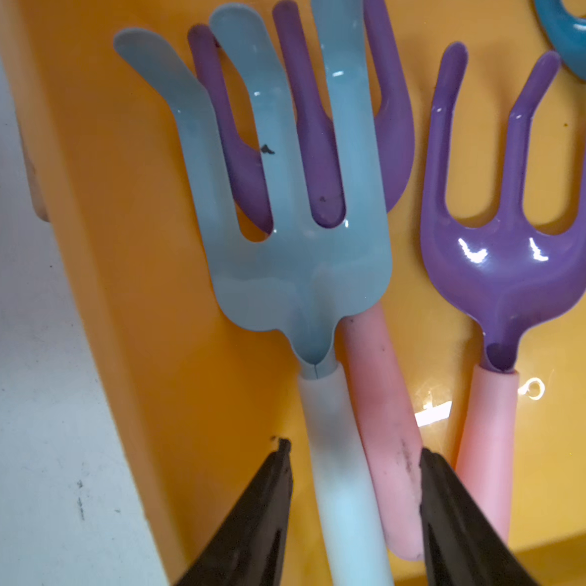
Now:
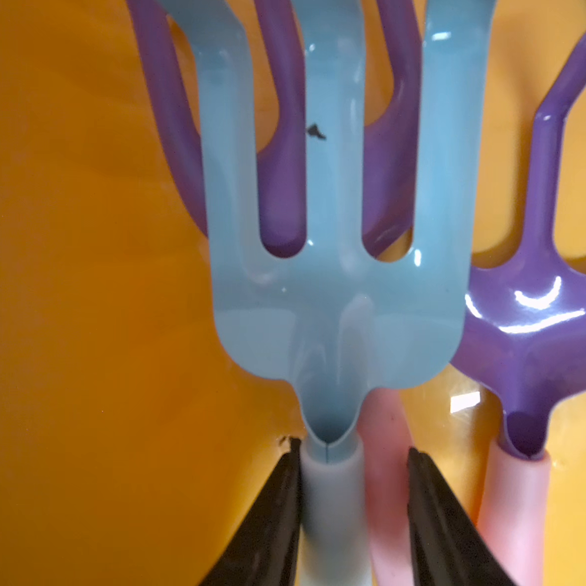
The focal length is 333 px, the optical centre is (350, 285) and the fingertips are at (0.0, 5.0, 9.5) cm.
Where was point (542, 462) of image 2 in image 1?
[513, 374]
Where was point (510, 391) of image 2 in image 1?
[490, 323]
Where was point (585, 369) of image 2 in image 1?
[547, 305]
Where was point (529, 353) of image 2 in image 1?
[505, 295]
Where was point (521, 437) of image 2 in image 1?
[497, 356]
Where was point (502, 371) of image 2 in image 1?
[484, 309]
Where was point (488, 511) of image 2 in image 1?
[472, 414]
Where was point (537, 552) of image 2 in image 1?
[509, 440]
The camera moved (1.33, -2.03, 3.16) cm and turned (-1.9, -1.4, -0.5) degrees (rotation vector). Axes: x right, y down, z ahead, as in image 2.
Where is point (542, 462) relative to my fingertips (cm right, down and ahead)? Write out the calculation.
Match in image 1: (513, 374)
Lens distortion: small
With the camera's turn undone = (513, 374) rotated by (1.9, 1.4, 0.5) degrees = (521, 365)
Shift in y = 365 - 462 = -97 px
Pixels from centre = 365 - 285 = 80 px
Depth = (focal length · move down - pixels from centre · move ahead) / shift = (333 · (-2.03) - 80 · 3.16) / (-97) = (-675.99 - 252.8) / (-97) = -928.79 / (-97) = 9.6 cm
Right of the camera ≈ 5.5 cm
Down from the camera ≈ 4.8 cm
Offset = (right, down, depth) - fingertips = (5.5, 4.8, 9.6) - (0.0, 5.0, 9.5) = (5.5, -0.2, 0.1) cm
Is that point where the fingertips would close? no
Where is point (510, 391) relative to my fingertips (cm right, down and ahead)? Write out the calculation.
Match in image 1: (490, 323)
Lens distortion: small
With the camera's turn undone = (490, 323) rotated by (1.9, 1.4, 0.5) degrees = (499, 313)
Shift in y = 313 - 391 = -78 px
Pixels from centre = 313 - 285 = 28 px
Depth = (focal length · move down - pixels from centre · move ahead) / shift = (333 · (-2.03) - 28 · 3.16) / (-78) = (-675.99 - 88.48) / (-78) = -764.47 / (-78) = 9.8 cm
Right of the camera ≈ 4.7 cm
Down from the camera ≈ 2.9 cm
Offset = (right, down, depth) - fingertips = (4.7, 2.9, 9.8) - (0.0, 5.0, 9.5) = (4.7, -2.1, 0.3) cm
Is that point where the fingertips would close? maybe
